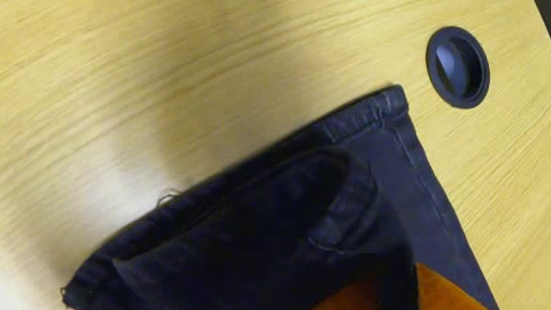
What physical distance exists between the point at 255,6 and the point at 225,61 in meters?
0.03

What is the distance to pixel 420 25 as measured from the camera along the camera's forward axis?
0.595ft

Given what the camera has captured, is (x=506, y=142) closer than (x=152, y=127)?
No

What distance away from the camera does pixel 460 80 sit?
0.627ft

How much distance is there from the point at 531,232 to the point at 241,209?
0.23 metres

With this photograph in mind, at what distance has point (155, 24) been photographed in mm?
135

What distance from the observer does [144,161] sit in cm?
13.5

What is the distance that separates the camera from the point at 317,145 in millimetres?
155

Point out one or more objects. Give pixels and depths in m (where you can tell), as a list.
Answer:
- table (79, 60)
- dark jeans (239, 253): 0.139 m

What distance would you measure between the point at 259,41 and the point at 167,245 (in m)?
0.10

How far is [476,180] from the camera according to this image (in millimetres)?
194

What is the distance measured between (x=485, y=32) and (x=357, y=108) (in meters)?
0.14

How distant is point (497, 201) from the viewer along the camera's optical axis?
20.1 cm

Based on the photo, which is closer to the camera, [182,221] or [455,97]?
[182,221]

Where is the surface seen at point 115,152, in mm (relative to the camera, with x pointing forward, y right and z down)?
(131, -67, 0)

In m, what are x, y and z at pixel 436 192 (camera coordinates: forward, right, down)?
(0.177, 0.089, 0.026)

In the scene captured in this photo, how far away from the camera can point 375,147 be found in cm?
16.4

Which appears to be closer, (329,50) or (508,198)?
(329,50)
